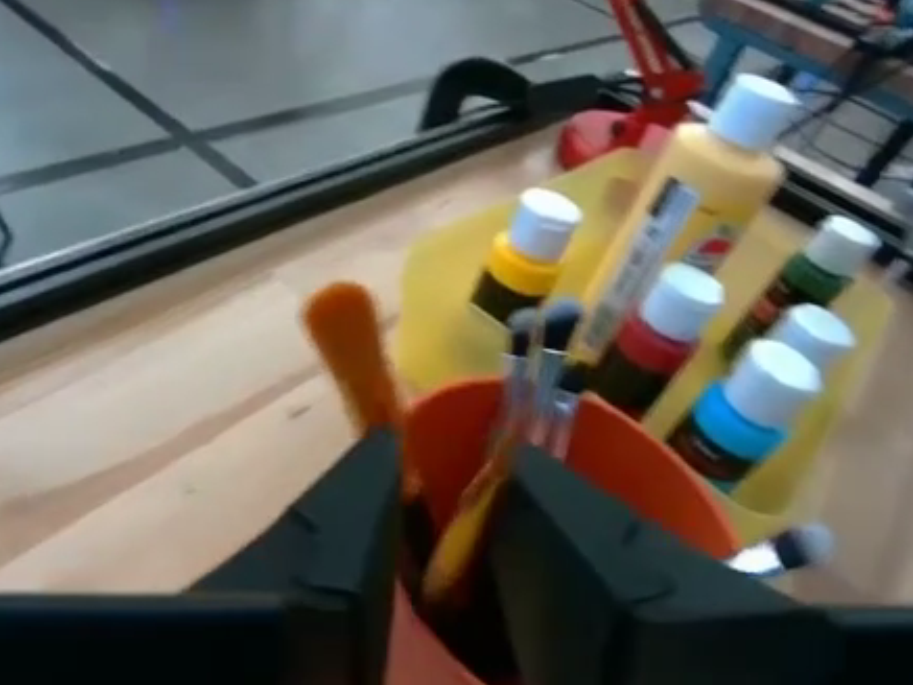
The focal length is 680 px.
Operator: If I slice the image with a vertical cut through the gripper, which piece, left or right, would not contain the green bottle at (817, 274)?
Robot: left
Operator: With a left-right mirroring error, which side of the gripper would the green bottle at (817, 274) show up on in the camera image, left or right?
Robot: left
